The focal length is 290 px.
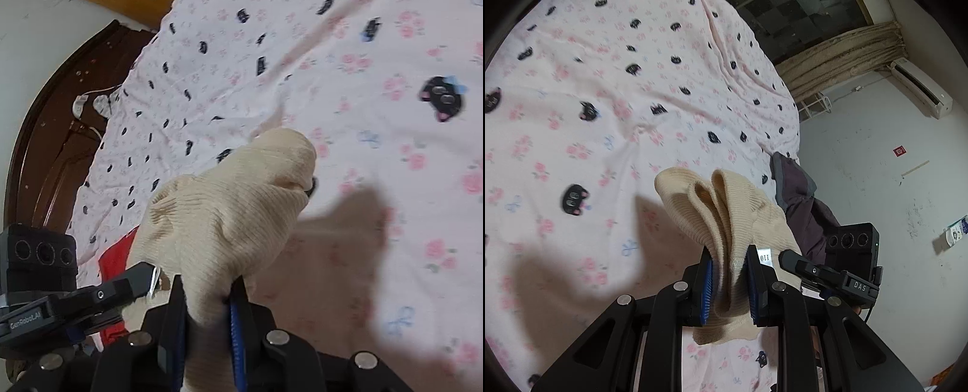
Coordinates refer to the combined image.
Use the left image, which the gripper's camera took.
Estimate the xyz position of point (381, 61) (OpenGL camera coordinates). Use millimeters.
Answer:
(118, 110, -203)

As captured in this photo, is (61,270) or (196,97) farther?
(196,97)

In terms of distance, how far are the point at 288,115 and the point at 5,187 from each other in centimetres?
150.7

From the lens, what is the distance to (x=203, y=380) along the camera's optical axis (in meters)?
0.090

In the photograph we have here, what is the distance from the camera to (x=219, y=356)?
0.093m

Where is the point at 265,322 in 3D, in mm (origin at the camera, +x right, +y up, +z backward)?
(8, -40, -86)

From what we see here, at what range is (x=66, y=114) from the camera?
1.292 metres

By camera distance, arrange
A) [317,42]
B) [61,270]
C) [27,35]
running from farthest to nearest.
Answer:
[27,35], [317,42], [61,270]

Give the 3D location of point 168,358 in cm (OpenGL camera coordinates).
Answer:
(-1.9, -4.3, -6.7)

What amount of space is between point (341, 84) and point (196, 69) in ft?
1.698

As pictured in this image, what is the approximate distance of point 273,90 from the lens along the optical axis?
33.9 cm

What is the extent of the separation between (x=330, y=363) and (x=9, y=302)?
22.4 centimetres

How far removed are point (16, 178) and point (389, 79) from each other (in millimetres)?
1578

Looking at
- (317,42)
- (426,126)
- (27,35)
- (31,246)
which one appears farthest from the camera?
(27,35)

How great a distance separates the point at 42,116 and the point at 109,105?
0.385 metres

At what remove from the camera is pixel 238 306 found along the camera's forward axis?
91 millimetres

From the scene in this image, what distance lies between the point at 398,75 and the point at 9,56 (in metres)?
1.851

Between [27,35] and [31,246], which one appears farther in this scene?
[27,35]

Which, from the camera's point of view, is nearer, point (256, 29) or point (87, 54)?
point (256, 29)

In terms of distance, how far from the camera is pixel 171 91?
2.551 ft

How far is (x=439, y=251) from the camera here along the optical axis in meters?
0.122

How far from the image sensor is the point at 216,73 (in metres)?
0.606

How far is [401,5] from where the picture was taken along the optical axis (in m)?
0.186
